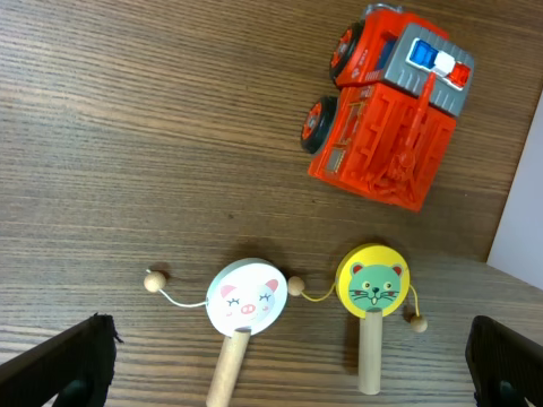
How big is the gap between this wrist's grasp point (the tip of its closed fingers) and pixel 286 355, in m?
0.165

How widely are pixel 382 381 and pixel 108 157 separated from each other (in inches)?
9.30

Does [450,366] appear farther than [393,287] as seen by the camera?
Yes

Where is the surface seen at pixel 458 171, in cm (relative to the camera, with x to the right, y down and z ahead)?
(12.6, -2.2, 23.9)

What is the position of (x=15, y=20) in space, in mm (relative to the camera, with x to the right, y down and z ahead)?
(-127, -91, 189)

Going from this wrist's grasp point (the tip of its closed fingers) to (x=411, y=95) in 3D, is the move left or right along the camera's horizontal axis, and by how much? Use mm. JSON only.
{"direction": "right", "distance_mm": 57}

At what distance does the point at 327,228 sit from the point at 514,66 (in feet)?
0.538

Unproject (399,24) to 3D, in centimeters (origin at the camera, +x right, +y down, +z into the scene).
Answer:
(6.1, -8.6, 17.1)

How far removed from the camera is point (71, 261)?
214mm

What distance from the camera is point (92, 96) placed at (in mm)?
200

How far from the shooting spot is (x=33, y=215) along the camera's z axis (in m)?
0.207

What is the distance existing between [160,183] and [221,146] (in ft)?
0.133

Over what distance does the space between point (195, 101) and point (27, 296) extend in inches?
5.73

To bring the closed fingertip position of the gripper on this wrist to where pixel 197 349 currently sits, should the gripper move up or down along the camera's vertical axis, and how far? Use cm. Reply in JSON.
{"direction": "down", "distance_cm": 5.9}

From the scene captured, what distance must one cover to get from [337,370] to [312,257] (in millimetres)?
86

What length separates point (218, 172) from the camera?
21.7 cm

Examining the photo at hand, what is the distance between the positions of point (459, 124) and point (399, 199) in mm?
107

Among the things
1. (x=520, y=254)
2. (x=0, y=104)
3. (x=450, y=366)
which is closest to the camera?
(x=0, y=104)

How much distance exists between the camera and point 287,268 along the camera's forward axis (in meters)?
0.234

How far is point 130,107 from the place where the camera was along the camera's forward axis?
0.669 ft

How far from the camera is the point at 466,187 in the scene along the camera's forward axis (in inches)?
9.52

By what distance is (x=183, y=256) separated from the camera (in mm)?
223

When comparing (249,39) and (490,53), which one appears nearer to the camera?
(249,39)

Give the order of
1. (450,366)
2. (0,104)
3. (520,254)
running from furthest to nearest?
(450,366)
(520,254)
(0,104)

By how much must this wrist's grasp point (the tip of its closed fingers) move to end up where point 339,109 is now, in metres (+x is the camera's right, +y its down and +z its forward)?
(0.029, -0.081, 0.086)

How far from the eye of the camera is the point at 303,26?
0.209 meters
